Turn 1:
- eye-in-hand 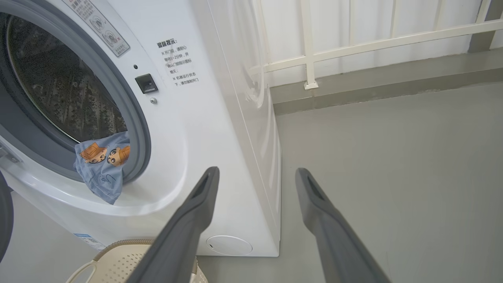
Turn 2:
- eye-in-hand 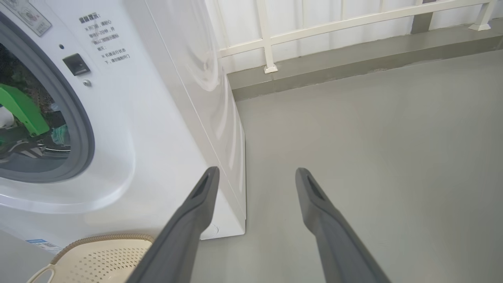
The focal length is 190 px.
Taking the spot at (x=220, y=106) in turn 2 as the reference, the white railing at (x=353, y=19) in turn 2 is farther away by 14.8in.
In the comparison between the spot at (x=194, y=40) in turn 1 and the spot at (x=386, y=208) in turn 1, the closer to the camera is the spot at (x=194, y=40) in turn 1.
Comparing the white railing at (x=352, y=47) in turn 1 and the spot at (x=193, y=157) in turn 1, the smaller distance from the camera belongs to the spot at (x=193, y=157) in turn 1.
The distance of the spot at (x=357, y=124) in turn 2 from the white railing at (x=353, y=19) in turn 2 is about 20.3in.
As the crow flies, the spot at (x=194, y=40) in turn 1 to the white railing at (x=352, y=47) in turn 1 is 33.2in.
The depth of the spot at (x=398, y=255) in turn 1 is 14.9in.
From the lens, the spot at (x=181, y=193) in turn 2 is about 13.4in away.
